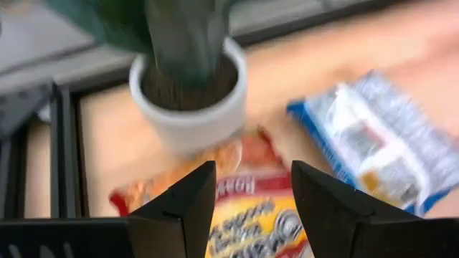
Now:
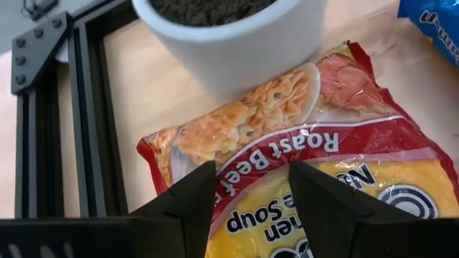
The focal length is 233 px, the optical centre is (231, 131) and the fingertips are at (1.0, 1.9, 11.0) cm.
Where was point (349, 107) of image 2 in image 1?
[258, 166]
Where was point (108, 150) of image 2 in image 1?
[79, 195]
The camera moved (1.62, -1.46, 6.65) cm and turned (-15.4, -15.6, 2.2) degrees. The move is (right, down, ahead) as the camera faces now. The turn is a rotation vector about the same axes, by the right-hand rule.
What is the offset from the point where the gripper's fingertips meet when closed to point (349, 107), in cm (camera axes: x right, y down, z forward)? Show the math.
In image 1: (258, 166)
Lens distortion: small
Without the rotation = (258, 166) rotated by (15.4, 15.6, -2.2) degrees = (326, 100)
Parallax in x = 326 − 349 = -23 px
Pixels from centre = 326 − 231 = 95 px
Depth = (focal length × move right − pixels from centre × move ahead) / parallax = (233 × 1.62 − 95 × 6.65) / (-23) = (377.46 − 631.75) / (-23) = -254.29 / (-23) = 11.1 cm
Right of the camera = (x − centre x) × depth / focal length = (349 − 231) × 11.1 / 233 = 5.6 cm
Down from the camera = (y − centre y) × depth / focal length = (107 − 131) × 11.1 / 233 = -1.1 cm
Offset = (right, down, depth) − fingertips = (5.6, -1.1, 11.1) − (1.0, 1.9, 11.0) = (4.6, -3.0, 0.1) cm
Between the fingers? no
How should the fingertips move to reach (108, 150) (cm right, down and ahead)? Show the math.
In image 1: (79, 195)
Lens distortion: small
Without the rotation = (79, 195) rotated by (15.4, 15.6, -2.2) degrees = (162, 131)
Parallax in x = 162 − 108 = 54 px
Pixels from centre = 162 − 231 = -69 px
Depth = (focal length × move right − pixels from centre × move ahead) / parallax = (233 × 1.62 − (-69) × 6.65) / 54 = (377.46 − (-458.85)) / 54 = 836.31 / 54 = 15.5 cm
Right of the camera = (x − centre x) × depth / focal length = (108 − 231) × 15.5 / 233 = -8.2 cm
Down from the camera = (y − centre y) × depth / focal length = (150 − 131) × 15.5 / 233 = 1.3 cm
Offset = (right, down, depth) − fingertips = (-8.2, 1.3, 15.5) − (1.0, 1.9, 11.0) = (-9.2, -0.6, 4.5) cm
Between the fingers? no
